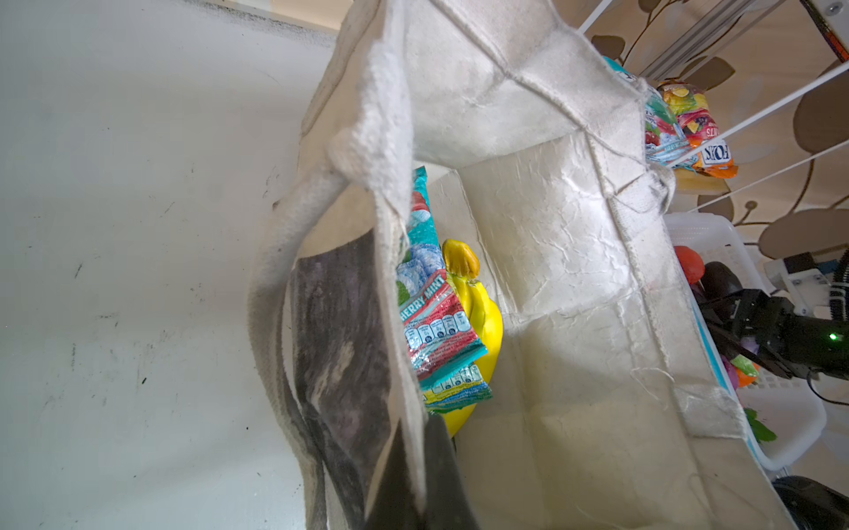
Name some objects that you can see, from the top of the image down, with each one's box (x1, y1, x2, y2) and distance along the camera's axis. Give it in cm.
teal candy bag: [604, 57, 698, 169], 35.0 cm
orange candy bag: [658, 82, 738, 178], 43.1 cm
yellow toy banana: [443, 240, 503, 436], 26.3 cm
teal candy bag: [424, 363, 492, 413], 21.6 cm

